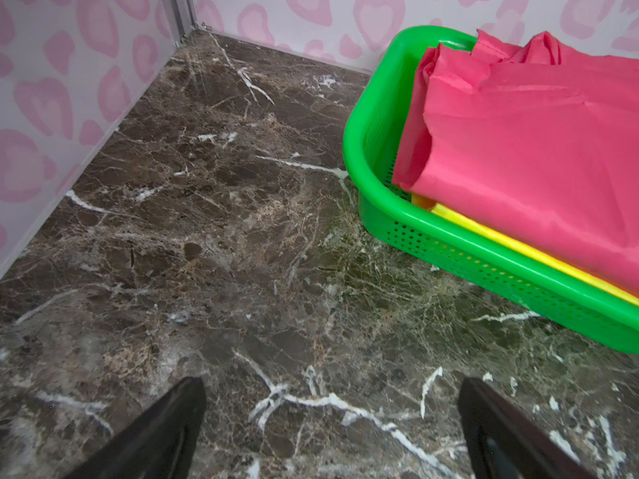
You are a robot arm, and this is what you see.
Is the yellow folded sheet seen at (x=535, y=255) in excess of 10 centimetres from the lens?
yes
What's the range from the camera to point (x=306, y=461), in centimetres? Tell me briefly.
19.5 centimetres.
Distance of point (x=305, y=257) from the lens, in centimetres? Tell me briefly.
The camera is 26.5 centimetres from point (x=305, y=257).
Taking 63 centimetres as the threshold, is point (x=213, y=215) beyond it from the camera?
no
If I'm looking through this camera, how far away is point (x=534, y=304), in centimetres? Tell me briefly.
It's about 24.4 centimetres away.
